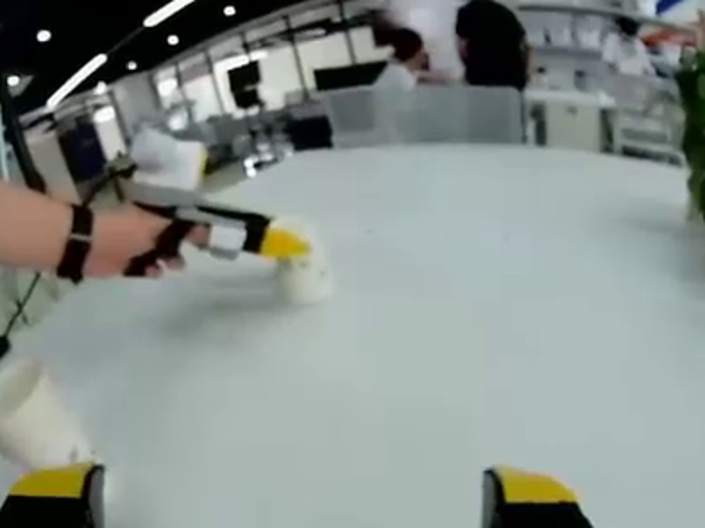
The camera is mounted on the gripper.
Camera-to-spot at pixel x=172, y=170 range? Approx. 32.4cm.
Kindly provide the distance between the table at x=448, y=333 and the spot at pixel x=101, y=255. Approx. 32.9cm.
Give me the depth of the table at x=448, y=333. Approx. 33.7cm.
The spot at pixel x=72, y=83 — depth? Approx. 436.7cm.
